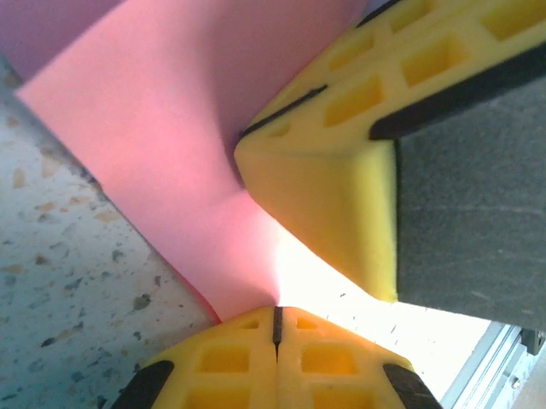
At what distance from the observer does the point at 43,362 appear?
0.201 feet

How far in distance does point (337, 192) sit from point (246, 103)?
1.41 inches

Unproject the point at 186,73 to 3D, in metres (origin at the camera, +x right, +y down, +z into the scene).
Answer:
(-0.017, -0.025, 0.064)

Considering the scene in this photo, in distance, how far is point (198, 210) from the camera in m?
0.07

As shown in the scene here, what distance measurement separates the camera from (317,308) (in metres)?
0.11

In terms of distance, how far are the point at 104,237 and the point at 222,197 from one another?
25mm

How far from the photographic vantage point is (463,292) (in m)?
0.06

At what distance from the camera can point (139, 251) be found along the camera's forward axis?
67 millimetres

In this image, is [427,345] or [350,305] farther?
[427,345]

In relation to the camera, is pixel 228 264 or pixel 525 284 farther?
pixel 228 264

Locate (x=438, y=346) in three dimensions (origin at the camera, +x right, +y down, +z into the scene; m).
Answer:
(0.088, 0.076, 0.176)

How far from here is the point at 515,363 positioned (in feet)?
0.93

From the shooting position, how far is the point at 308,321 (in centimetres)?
8.0

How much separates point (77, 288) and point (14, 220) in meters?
0.02

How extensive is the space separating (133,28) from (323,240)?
50mm

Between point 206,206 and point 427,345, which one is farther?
point 427,345

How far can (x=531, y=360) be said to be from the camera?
0.32 metres
